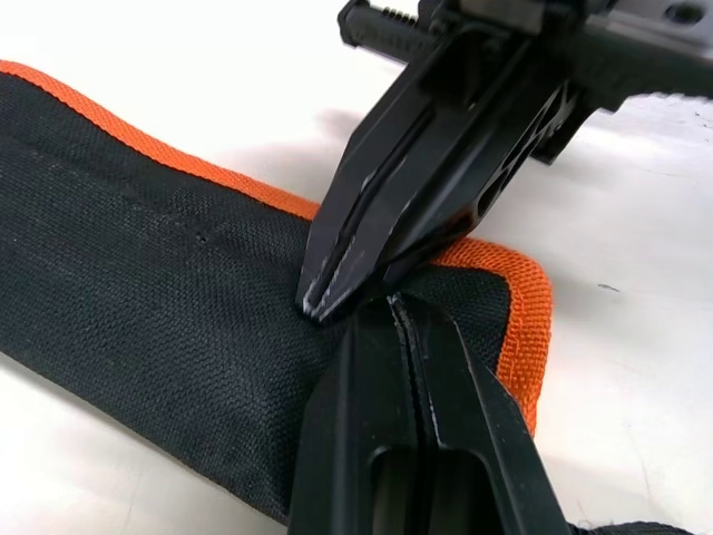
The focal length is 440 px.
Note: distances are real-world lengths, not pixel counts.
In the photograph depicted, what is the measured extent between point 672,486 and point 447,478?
0.07 m

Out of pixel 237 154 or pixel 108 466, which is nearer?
pixel 108 466

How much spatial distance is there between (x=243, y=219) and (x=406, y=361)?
6.1 centimetres

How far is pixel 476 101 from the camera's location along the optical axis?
9.4cm

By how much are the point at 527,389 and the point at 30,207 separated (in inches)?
4.71

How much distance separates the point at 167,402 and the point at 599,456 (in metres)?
0.09

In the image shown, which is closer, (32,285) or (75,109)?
(32,285)

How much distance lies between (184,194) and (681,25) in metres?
0.11

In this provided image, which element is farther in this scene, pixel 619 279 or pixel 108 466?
pixel 619 279

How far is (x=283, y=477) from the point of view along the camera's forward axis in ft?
0.24

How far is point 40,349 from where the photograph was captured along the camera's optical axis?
0.288 feet

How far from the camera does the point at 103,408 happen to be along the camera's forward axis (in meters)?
0.09

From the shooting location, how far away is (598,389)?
0.339ft

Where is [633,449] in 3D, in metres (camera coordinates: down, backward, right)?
(0.041, -0.096, 0.062)

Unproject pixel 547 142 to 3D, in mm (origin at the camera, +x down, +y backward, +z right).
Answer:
(-35, -122, 54)

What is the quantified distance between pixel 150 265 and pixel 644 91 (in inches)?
4.44

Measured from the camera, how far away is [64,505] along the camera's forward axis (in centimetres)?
8.6

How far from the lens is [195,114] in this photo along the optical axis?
0.14 meters

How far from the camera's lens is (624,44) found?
3.34 inches

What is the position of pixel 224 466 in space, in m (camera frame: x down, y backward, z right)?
(0.036, -0.078, -0.023)

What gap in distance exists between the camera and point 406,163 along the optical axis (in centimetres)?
9.1
